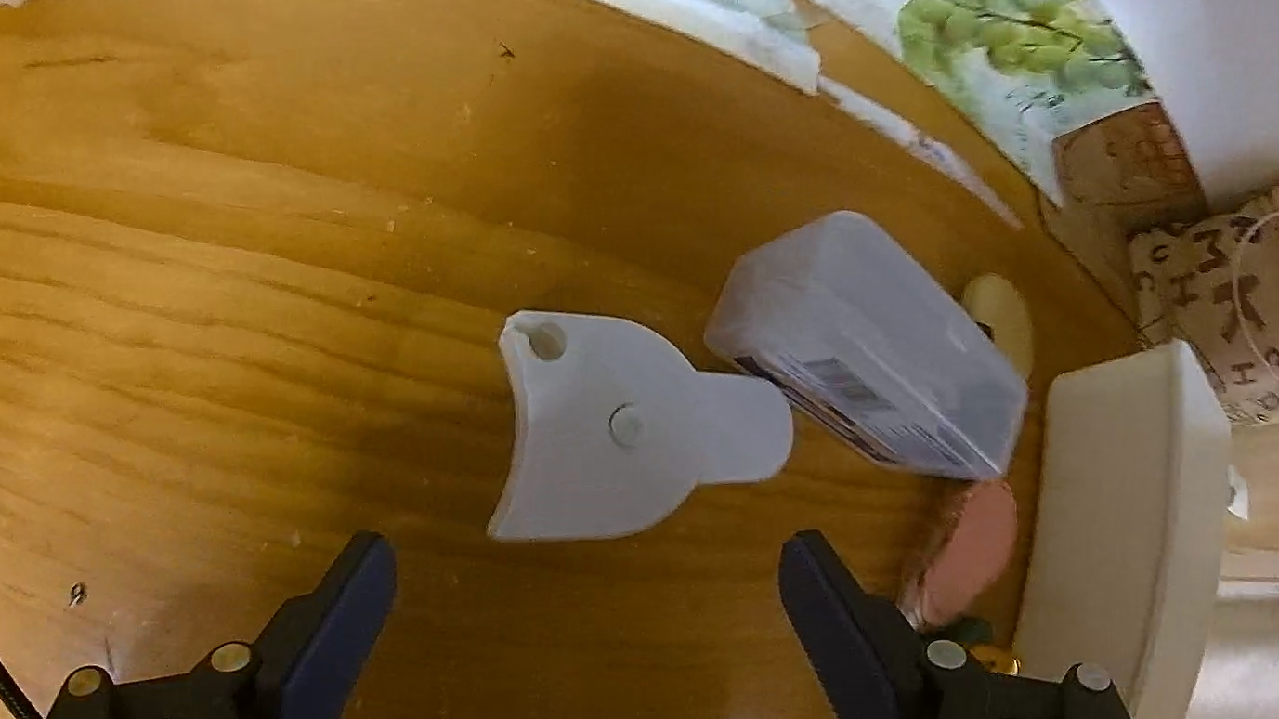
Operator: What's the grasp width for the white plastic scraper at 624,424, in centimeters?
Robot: 4.9cm
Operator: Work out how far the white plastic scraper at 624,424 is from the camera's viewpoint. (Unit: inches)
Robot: 5.3in
